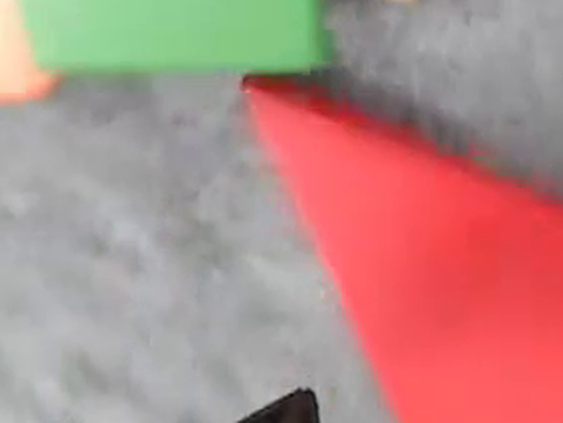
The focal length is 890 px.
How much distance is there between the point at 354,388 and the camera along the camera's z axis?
0.153 metres

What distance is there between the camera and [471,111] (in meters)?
0.125

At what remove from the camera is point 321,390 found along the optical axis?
0.154 meters

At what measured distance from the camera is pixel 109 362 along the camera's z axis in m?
0.160

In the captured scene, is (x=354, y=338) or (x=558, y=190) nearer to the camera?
(x=558, y=190)

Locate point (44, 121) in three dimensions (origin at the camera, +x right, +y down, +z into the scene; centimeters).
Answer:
(-3.5, -1.3, 13.8)

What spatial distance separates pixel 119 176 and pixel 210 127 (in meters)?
0.017

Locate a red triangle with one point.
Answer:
(473, 285)

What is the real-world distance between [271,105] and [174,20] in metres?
0.019

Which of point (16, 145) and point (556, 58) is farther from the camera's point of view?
point (16, 145)

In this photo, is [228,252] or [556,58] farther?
[228,252]

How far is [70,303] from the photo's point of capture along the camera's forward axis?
155mm

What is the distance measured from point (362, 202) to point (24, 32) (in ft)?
0.161

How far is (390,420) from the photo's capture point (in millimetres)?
155

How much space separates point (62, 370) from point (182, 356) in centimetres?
2.3

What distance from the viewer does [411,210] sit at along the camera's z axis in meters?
0.127

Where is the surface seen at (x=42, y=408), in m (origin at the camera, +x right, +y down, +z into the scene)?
(-0.044, 0.036, 0.168)

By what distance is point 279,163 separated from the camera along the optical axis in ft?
0.415
